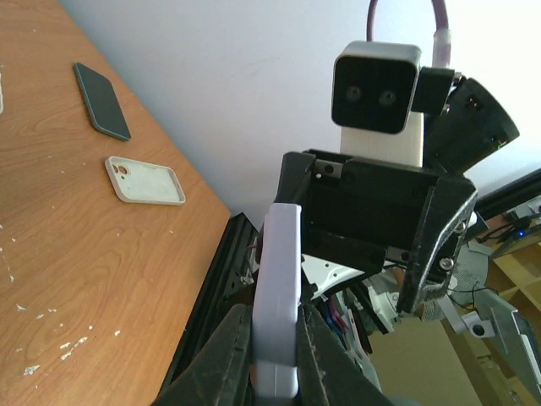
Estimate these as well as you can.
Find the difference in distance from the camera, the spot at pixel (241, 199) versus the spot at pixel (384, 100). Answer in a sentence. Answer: The spot at pixel (241, 199) is 0.618 metres farther back.
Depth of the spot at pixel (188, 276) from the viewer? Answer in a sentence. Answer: The spot at pixel (188, 276) sits about 0.519 metres away.
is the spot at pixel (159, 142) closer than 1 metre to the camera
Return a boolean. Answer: true
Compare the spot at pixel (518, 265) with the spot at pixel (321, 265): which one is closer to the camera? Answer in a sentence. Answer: The spot at pixel (321, 265) is closest.
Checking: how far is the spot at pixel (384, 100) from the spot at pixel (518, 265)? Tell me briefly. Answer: Around 4.271 metres.
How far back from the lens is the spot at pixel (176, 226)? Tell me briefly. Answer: Depth: 0.562 metres.
